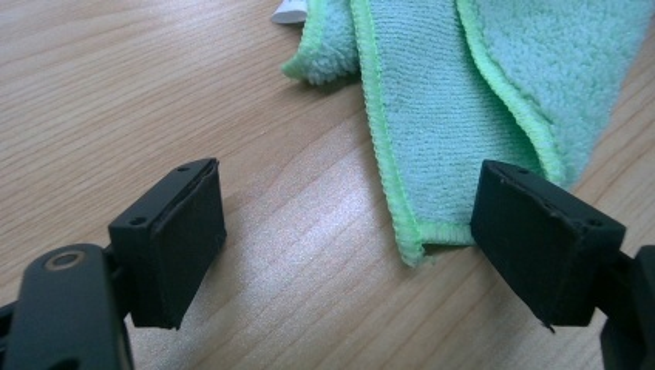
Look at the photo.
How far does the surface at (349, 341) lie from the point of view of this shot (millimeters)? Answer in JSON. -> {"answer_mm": 90}
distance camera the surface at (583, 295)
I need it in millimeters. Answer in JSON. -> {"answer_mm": 65}
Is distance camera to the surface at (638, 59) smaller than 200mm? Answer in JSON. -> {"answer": true}
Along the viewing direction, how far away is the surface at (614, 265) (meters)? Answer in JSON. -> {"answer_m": 0.062}
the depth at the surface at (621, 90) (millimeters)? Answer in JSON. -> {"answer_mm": 129}
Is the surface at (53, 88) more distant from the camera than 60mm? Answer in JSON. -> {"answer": true}
